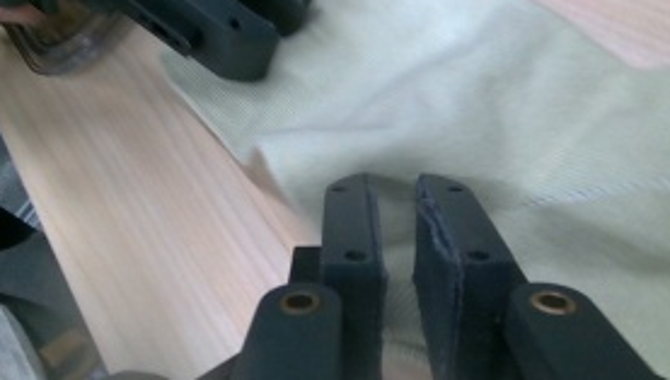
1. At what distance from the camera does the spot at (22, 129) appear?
About 214 mm
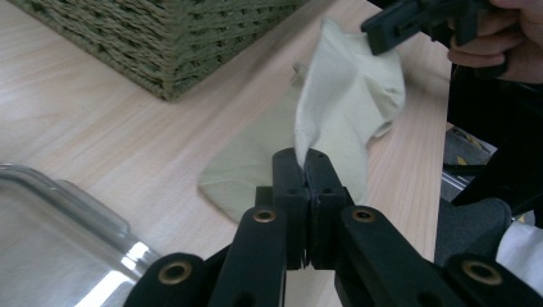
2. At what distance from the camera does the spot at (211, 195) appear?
About 157 mm
